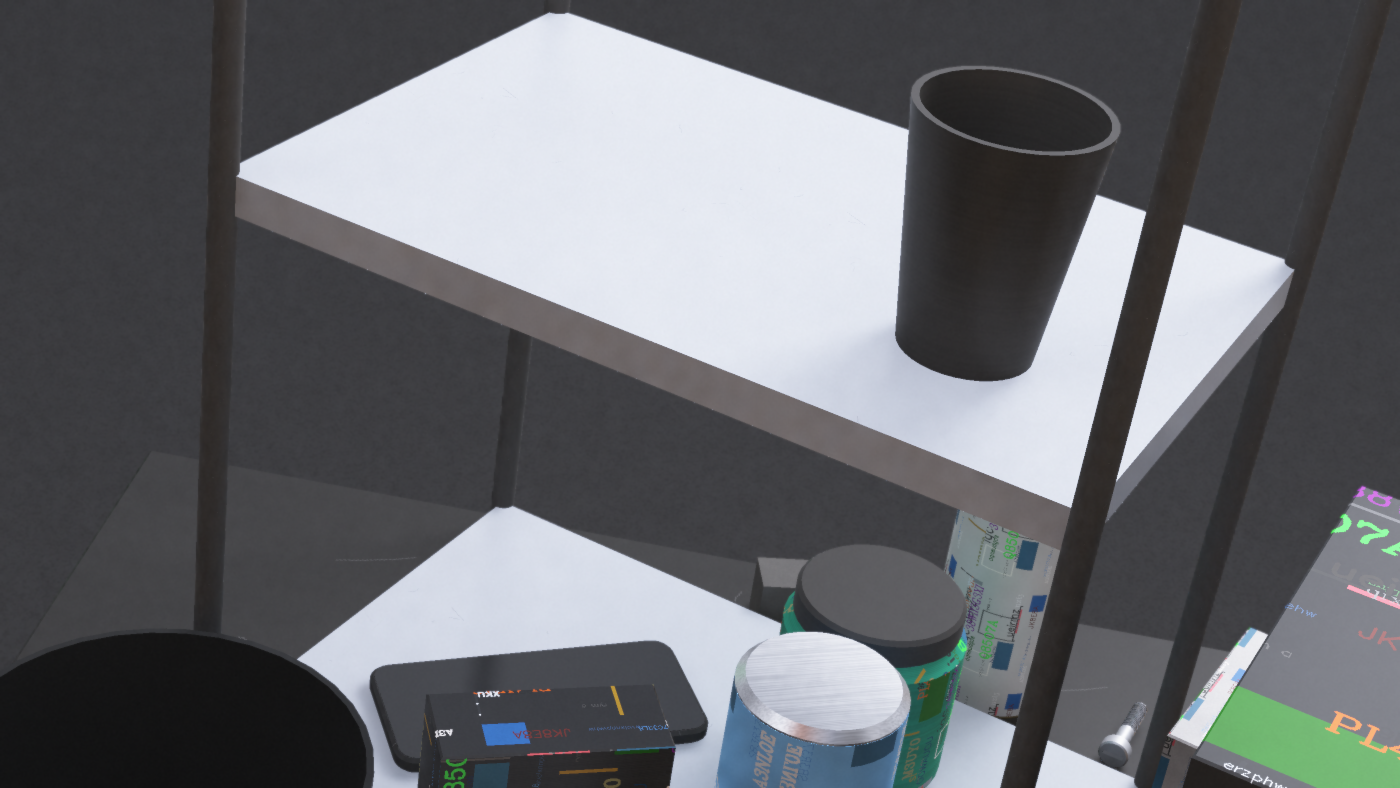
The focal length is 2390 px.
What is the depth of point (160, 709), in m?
1.03
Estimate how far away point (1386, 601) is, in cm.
75.3
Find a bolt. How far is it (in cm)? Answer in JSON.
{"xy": [1119, 743], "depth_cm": 116.4}
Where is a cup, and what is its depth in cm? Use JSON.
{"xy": [993, 213], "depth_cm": 82.9}
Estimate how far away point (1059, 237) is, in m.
0.84
